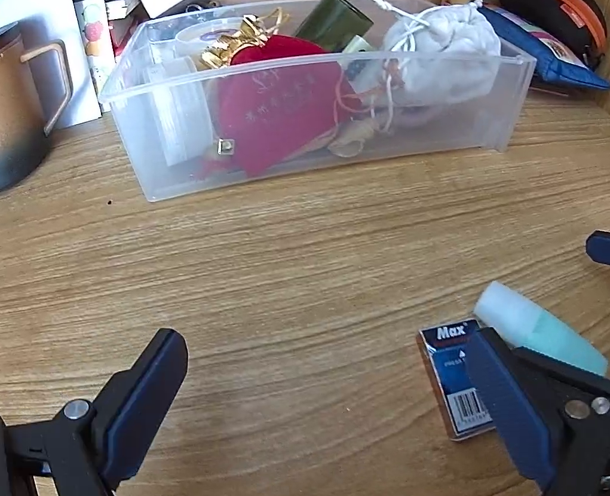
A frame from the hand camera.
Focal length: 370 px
(1) At what distance from the camera does the point at (46, 269) appear in inches?
Solution: 6.7
(2) Report the point-to-point distance between the point at (198, 210) and the point at (169, 284). Report lengths in inches.
Solution: 2.0
(3) How much distance lies between the point at (499, 155) and the point at (307, 181), point to point in inches?
Solution: 5.7
